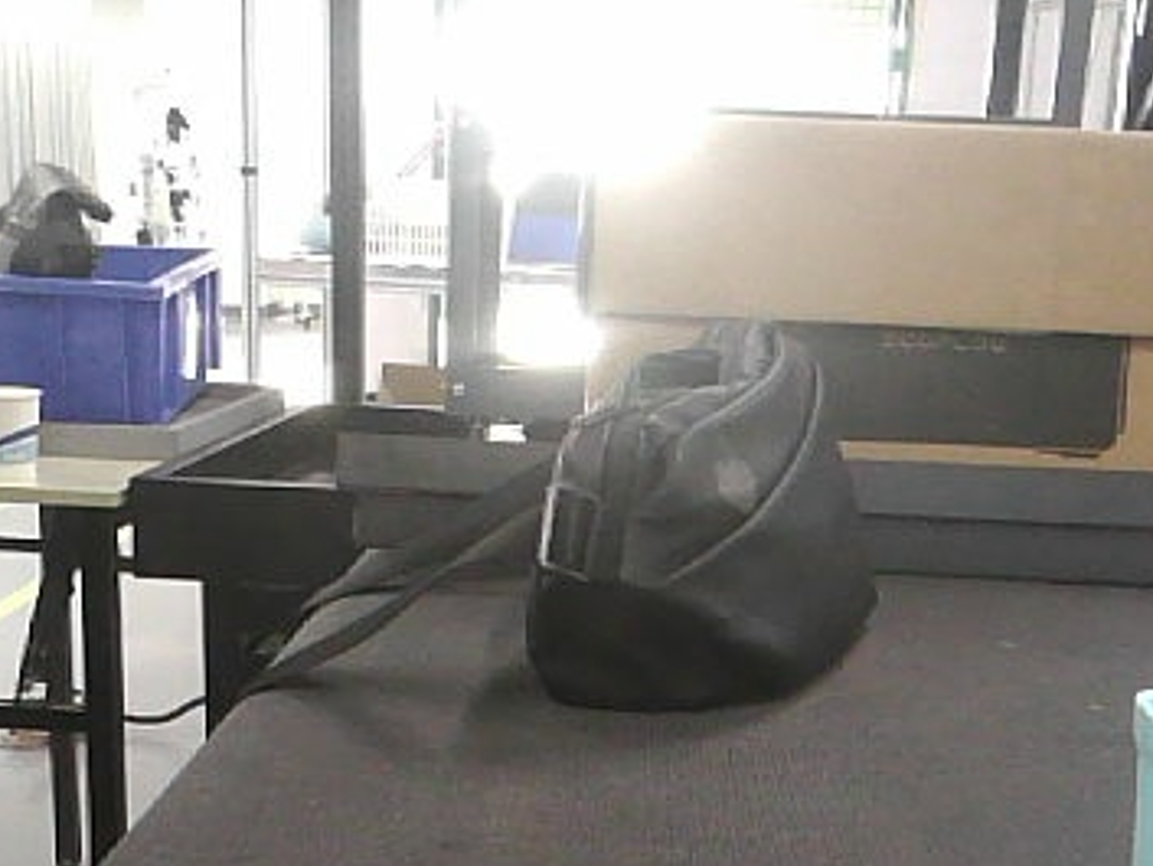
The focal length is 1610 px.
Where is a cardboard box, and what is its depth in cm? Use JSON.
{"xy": [1004, 295], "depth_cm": 105.8}
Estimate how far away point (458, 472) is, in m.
1.085
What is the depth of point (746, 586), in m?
0.791
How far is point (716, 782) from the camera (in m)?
0.683
